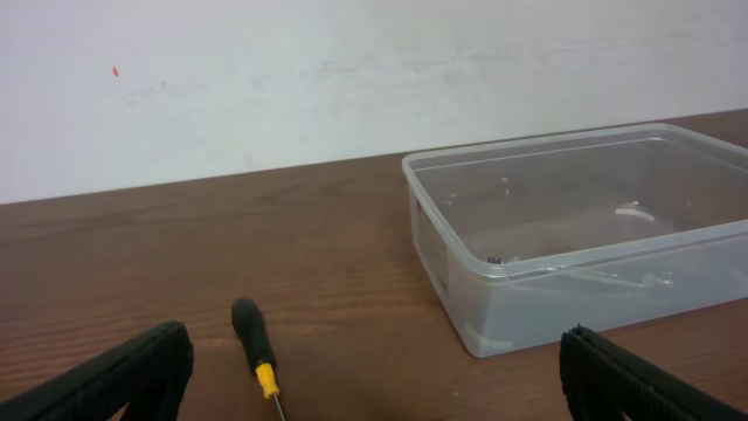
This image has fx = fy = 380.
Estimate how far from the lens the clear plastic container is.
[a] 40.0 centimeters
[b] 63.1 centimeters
a
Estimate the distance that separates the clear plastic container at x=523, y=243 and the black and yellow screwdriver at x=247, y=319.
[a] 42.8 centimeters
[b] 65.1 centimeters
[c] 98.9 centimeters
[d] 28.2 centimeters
d
